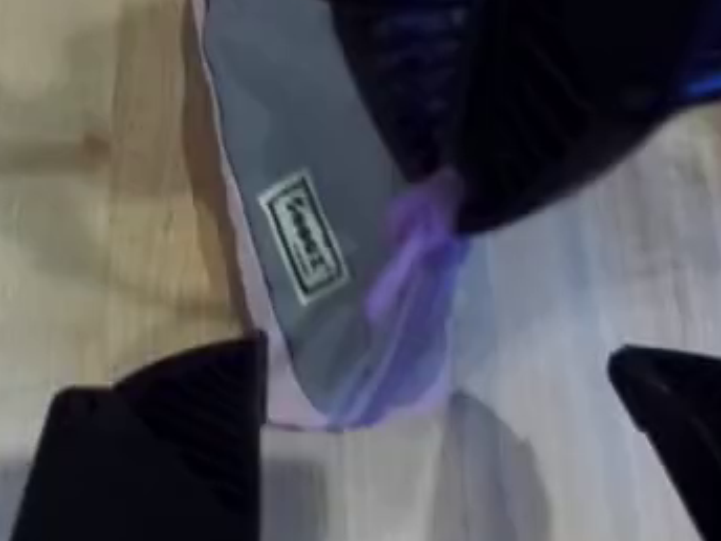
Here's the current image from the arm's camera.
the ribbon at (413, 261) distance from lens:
20.0 cm.
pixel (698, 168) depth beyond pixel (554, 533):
8.4 cm.
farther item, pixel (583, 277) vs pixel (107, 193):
Pixel (583, 277).
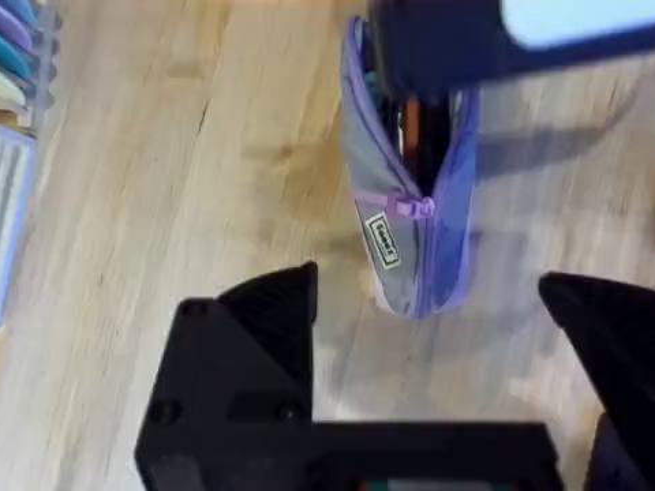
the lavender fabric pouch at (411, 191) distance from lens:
32.5 cm.
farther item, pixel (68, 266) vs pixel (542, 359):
Pixel (68, 266).
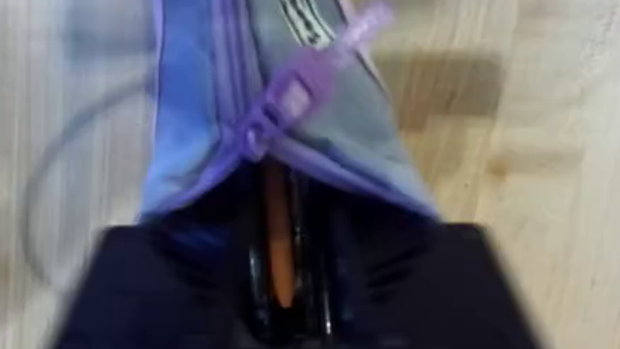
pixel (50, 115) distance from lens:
24.5 cm.
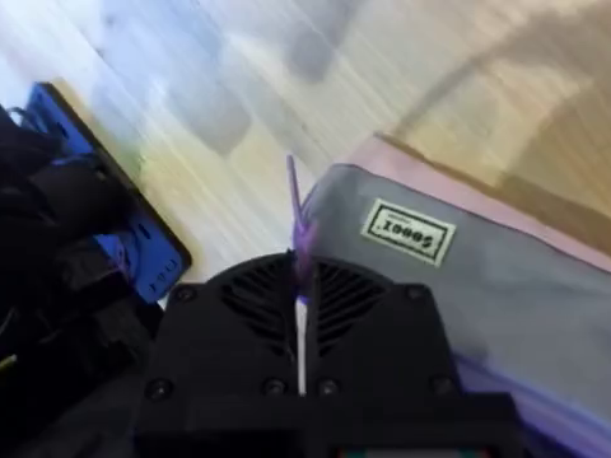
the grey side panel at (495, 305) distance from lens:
21.5 cm.
